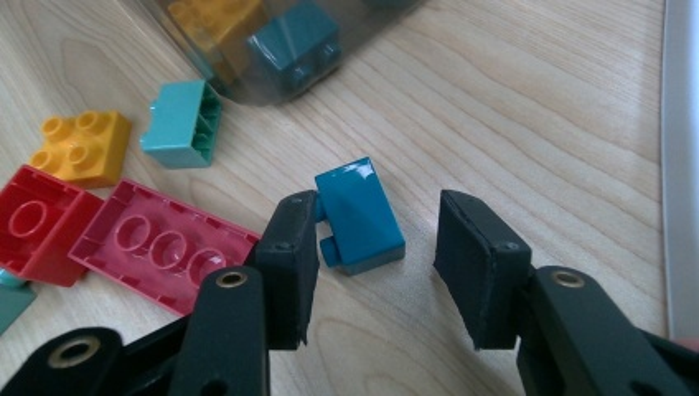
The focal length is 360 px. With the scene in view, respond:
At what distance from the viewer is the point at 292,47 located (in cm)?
12.5

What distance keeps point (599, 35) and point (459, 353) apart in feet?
0.441

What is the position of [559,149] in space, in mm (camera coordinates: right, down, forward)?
(74, -17, 124)

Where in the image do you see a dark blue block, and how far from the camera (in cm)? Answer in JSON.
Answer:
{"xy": [358, 216], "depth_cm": 10.9}

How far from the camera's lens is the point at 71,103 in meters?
0.169

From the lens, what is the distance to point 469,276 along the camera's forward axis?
77mm

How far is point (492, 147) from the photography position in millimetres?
128

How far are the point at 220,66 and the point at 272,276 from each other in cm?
8.5

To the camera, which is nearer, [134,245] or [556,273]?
[556,273]

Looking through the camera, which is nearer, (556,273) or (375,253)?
(556,273)

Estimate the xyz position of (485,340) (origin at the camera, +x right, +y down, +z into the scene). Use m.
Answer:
(0.029, 0.030, 0.074)

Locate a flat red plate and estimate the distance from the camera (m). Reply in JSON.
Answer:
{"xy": [160, 243], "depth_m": 0.119}

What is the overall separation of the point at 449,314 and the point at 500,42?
0.365ft

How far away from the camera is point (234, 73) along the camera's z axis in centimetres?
12.4

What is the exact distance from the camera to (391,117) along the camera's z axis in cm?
13.9

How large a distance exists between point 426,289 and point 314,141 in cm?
6.9

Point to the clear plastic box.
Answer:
(272, 50)

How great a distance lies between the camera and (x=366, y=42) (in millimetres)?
152

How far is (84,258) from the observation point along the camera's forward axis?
0.399 feet

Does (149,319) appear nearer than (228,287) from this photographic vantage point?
No

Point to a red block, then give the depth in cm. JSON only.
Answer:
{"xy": [33, 223], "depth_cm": 12.3}

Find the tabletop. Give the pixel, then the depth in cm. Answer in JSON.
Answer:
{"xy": [536, 106], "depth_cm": 13.3}

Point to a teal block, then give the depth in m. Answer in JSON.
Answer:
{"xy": [177, 124], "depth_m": 0.134}
